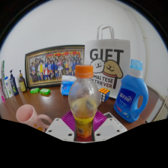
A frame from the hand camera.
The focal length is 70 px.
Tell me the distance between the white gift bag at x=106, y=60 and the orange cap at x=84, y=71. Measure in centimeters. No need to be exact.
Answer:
About 30 centimetres
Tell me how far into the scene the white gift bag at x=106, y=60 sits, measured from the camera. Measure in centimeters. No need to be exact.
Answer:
About 34 centimetres
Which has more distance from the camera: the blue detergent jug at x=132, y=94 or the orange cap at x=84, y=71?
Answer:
The blue detergent jug
